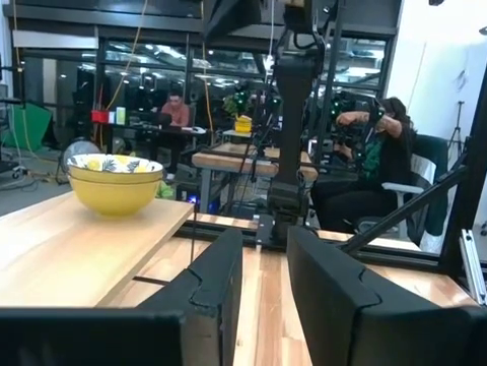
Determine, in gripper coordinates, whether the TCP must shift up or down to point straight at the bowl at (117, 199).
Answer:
down
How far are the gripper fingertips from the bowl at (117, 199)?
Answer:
320 millimetres
